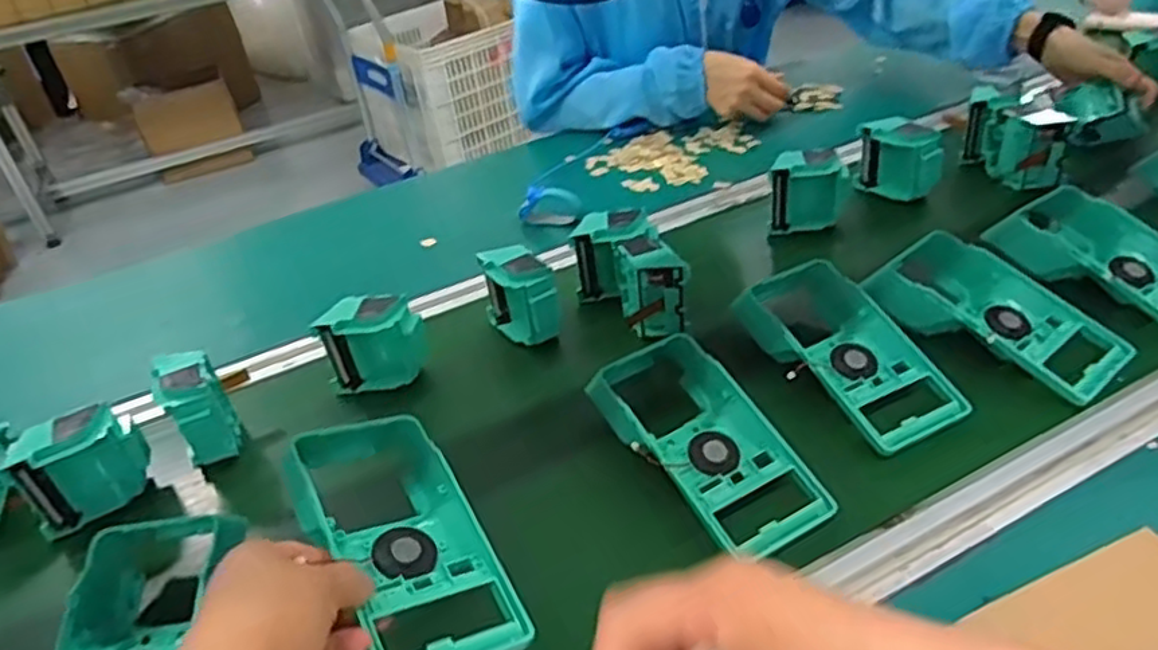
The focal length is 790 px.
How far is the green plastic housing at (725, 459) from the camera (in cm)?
54.5
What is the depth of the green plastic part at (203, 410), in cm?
61.4
